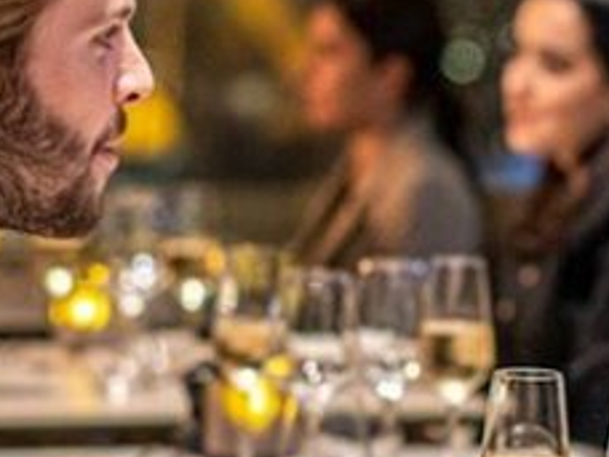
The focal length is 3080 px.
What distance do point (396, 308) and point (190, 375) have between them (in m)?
0.43

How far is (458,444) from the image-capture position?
13.7 ft

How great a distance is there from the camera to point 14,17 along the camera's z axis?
2247mm

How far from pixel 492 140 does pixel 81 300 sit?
77.3 inches

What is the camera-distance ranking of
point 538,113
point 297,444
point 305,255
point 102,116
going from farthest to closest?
point 305,255 → point 538,113 → point 297,444 → point 102,116

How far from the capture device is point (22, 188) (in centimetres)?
233

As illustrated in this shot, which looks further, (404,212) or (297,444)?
(404,212)

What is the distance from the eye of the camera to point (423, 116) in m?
6.79

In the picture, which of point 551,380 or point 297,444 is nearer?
point 551,380

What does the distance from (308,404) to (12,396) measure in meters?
1.15

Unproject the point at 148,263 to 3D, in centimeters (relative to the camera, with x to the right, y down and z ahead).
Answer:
(-28, 6, 550)

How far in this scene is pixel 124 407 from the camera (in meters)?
4.85

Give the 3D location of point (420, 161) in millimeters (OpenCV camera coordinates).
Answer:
(250, -144, 6629)

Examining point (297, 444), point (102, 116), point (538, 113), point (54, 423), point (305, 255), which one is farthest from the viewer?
point (305, 255)

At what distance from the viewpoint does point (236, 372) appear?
4.00 metres

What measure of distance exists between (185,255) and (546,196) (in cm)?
77

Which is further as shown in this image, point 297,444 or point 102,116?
point 297,444

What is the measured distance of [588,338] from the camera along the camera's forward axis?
17.5ft

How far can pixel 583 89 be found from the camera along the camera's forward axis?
5633 mm

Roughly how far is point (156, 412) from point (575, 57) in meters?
1.25

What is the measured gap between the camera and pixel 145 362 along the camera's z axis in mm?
5163

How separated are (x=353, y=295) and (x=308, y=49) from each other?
309cm

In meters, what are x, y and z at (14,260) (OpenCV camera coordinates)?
(-0.67, 0.07, 7.15)
